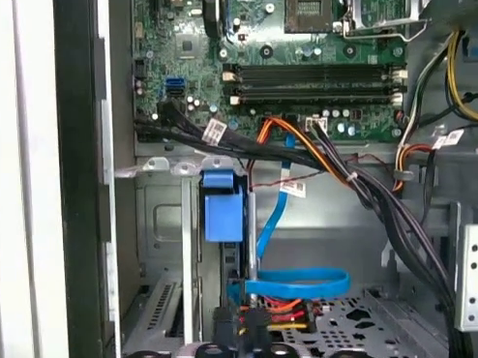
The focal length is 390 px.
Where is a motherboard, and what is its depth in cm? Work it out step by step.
Pixel: (240, 40)
Endpoints: (134, 41), (403, 41)
Apparent span = 403 - 134 = 269 px
True span ≈ 24.3 cm
Distance = focal length * true span / apparent span = 390 * 24.3 / 269 = 35.2 cm
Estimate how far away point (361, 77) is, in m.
0.34
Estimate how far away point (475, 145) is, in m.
0.36
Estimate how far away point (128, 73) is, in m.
0.33
